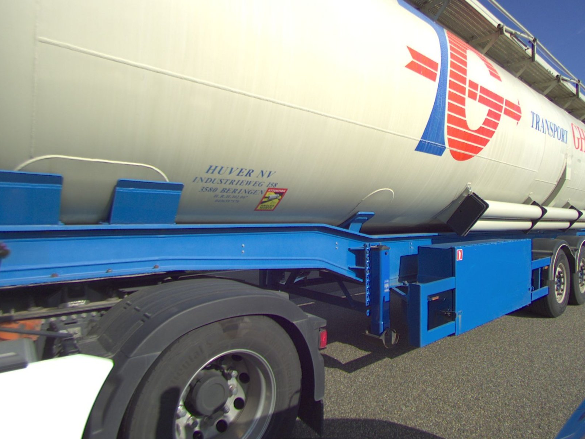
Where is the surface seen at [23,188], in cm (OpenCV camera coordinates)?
(-123, -13, 171)

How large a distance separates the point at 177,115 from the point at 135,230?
0.73m

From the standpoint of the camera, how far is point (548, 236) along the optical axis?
6504 millimetres

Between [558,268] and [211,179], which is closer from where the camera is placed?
[211,179]

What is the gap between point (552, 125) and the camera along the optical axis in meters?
4.78

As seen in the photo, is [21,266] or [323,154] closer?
[21,266]

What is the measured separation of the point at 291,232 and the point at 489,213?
247cm

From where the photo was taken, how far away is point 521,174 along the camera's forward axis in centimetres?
453

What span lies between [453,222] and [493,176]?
0.75 m

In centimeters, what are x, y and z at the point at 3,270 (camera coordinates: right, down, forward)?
(-138, 24, 180)

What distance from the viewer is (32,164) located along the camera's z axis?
1690 millimetres

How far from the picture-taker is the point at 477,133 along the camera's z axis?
3553mm

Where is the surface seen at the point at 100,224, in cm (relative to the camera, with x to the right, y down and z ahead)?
(-107, 2, 208)

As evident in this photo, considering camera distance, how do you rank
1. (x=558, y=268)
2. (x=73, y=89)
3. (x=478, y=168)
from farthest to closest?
(x=558, y=268) > (x=478, y=168) > (x=73, y=89)

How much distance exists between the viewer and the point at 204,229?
245 centimetres

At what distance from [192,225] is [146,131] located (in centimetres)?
68

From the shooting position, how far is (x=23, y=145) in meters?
1.60

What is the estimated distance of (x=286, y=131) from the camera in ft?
7.52

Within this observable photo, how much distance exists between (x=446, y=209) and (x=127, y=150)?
3486mm

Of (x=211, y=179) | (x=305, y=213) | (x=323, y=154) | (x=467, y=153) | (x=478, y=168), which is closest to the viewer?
(x=211, y=179)

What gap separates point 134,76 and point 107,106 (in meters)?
0.18

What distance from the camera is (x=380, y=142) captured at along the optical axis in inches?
110

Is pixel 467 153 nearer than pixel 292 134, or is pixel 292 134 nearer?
pixel 292 134
